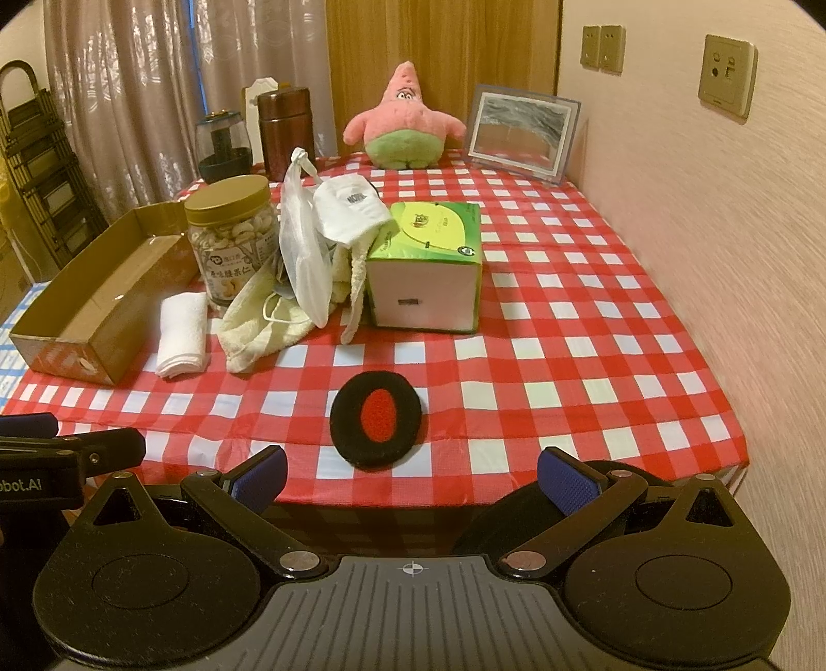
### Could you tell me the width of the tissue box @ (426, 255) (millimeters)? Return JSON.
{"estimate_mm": 95}

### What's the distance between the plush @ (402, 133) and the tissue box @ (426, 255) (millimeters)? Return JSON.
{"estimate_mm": 472}

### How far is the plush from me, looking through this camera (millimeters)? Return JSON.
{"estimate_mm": 640}

